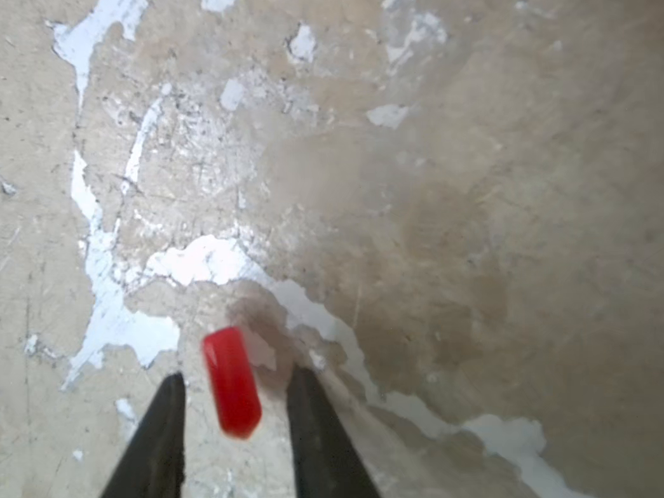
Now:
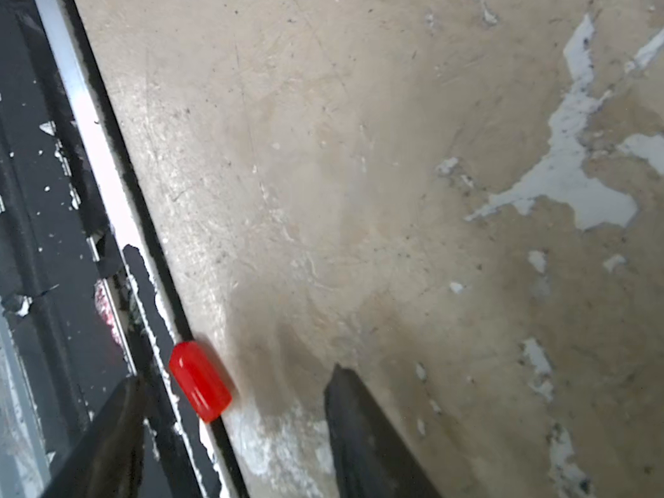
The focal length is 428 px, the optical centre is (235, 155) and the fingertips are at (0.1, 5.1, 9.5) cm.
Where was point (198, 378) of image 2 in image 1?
out of view
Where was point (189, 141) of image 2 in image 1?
out of view
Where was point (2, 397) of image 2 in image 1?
out of view
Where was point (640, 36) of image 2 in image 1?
[122, 152]
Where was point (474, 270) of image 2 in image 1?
[85, 434]
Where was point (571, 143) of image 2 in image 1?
[109, 284]
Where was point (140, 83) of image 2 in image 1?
out of view
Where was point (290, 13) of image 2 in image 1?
out of view
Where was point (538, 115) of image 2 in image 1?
[76, 268]
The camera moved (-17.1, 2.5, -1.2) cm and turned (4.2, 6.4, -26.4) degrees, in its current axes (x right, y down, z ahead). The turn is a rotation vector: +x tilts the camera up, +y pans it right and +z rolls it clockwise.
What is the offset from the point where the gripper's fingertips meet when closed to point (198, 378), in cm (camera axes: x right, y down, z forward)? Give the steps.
Same point in image 1: out of view, so can't triangulate
Depth by eye: about 14.1 cm
Right of the camera: about -1.2 cm
Down from the camera: about 6.8 cm
Offset = (right, down, depth) - fingertips = (-1.2, 6.8, 14.1) - (0.1, 5.1, 9.5) = (-1.3, 1.7, 4.6) cm
If I closed now, would that point be between the fingertips? no
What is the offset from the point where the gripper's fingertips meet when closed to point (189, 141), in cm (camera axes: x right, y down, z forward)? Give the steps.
Same point in image 1: out of view, so can't triangulate
Depth by eye: about 15.6 cm
Right of the camera = (x - centre x) * depth / focal length = (189 - 235) * 15.6 / 428 = -1.7 cm
Down from the camera = (y - centre y) * depth / focal length = (141 - 155) * 15.6 / 428 = -0.5 cm
Offset = (right, down, depth) - fingertips = (-1.7, -0.5, 15.6) - (0.1, 5.1, 9.5) = (-1.8, -5.6, 6.1) cm
If I closed now, would that point be between the fingertips? no
